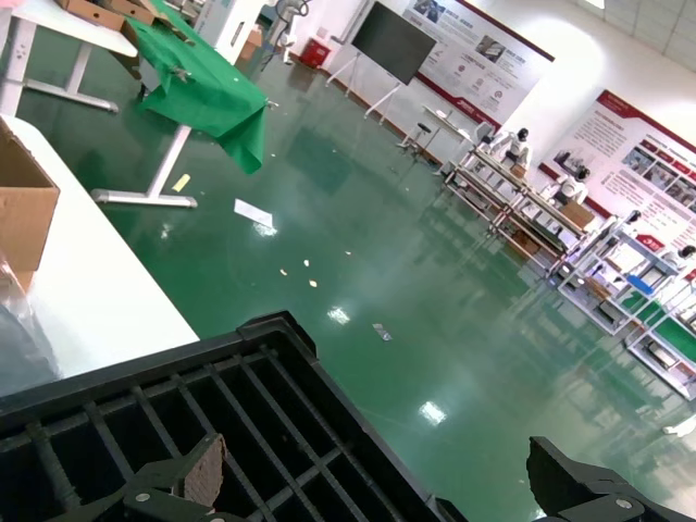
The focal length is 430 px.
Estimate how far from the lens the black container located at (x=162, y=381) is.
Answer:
39.5 cm
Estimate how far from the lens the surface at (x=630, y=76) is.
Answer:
543.6 cm
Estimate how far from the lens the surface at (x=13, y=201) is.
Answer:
42.2 cm
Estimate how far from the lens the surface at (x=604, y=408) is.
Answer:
340.2 cm
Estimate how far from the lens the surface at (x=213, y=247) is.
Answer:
206.1 cm
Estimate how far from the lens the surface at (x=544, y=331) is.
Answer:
406.7 cm
